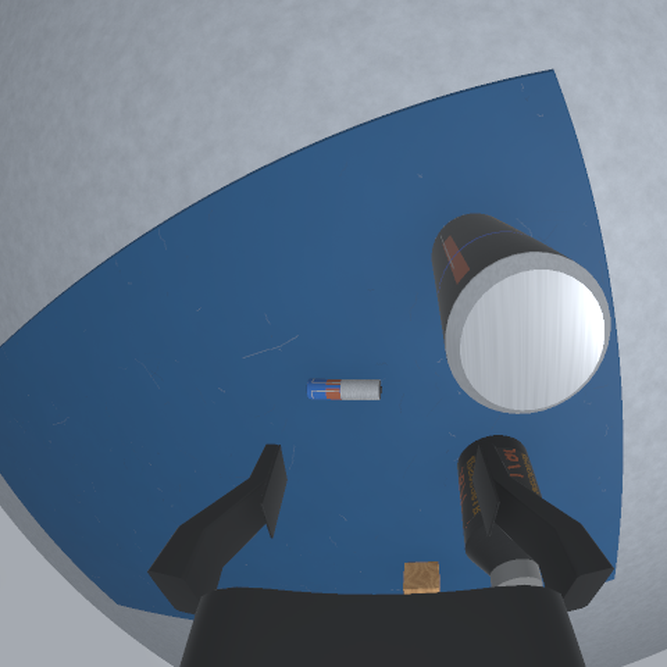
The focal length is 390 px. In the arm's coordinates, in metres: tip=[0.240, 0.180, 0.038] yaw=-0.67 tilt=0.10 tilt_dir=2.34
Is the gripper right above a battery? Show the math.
Battery: pixel (345, 389)
Where the gripper would land: (395, 353)
Error right in the image ~ -0.032 m
Error up in the image ~ -0.022 m
Image right, in the arm's axes = (cos(yaw), sin(yaw)) = (cos(-0.67), sin(-0.67)) = (0.784, -0.621)
Image up, in the arm's axes = (-sin(yaw), cos(yaw)) = (0.621, 0.784)
Move = error right * image right + error up * image up = -0.032 * (0.784, -0.621) + (-0.022) * (0.621, 0.784) = (-0.039, 0.003) m
Target = tip + move = (0.240, 0.180) + (-0.039, 0.003) = (0.201, 0.183) m
Distance to move = sqrt((-0.039)**2 + 0.003**2) = 0.039 m
Lined up (within 0.02 m)? 0.039 >= 0.02, so no
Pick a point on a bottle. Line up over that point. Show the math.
Bottle: pixel (496, 548)
Where the gripper would land: (395, 353)
Error right in the image ~ 0.066 m
Error up in the image ~ -0.080 m
Image right, in the arm's axes = (cos(yaw), sin(yaw)) = (cos(-0.67), sin(-0.67)) = (0.784, -0.621)
Image up, in the arm's axes = (-sin(yaw), cos(yaw)) = (0.621, 0.784)
Move = error right * image right + error up * image up = 0.066 * (0.784, -0.621) + (-0.080) * (0.621, 0.784) = (0.002, -0.104) m
Target = tip + move = (0.240, 0.180) + (0.002, -0.104) = (0.242, 0.076) m
Distance to move = sqrt(0.002**2 + (-0.104)**2) = 0.104 m
Lined up before moving (within 0.02 m)? 0.104 >= 0.02, so no
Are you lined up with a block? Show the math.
Block: pixel (421, 577)
Where the gripper would land: (395, 353)
Error right in the image ~ 0.030 m
Error up in the image ~ -0.234 m
Image right, in the arm's axes = (cos(yaw), sin(yaw)) = (cos(-0.67), sin(-0.67)) = (0.784, -0.621)
Image up, in the arm's axes = (-sin(yaw), cos(yaw)) = (0.621, 0.784)
Move = error right * image right + error up * image up = 0.030 * (0.784, -0.621) + (-0.234) * (0.621, 0.784) = (-0.122, -0.202) m
Target = tip + move = (0.240, 0.180) + (-0.122, -0.202) = (0.118, -0.022) m
Distance to move = sqrt((-0.122)**2 + (-0.202)**2) = 0.236 m
Lined up (within 0.02 m)? 0.236 >= 0.02, so no
